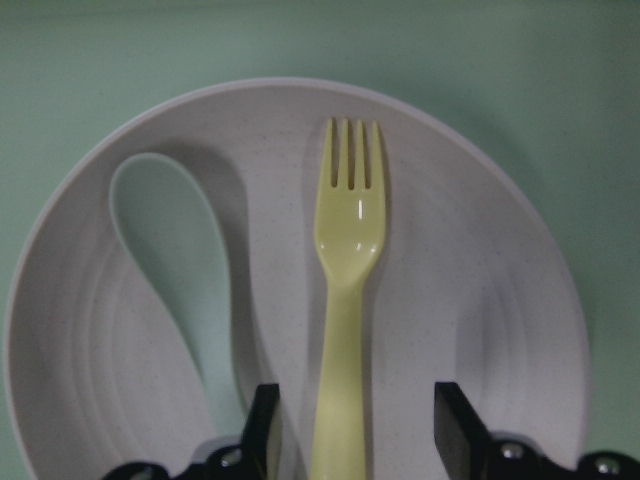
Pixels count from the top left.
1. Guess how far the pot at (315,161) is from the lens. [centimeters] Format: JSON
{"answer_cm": null}
2. Say how far the spot at (518,160) is from the fork at (350,221). [centimeters] Format: JSON
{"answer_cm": 6.6}
3. At which pixel can you see a plate, and how far away, in centimeters? Format: JSON
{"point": [480, 301], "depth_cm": 16.7}
4. What's the distance from my viewpoint to the spoon at (165,230)? [centimeters] Format: JSON
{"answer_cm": 16.9}
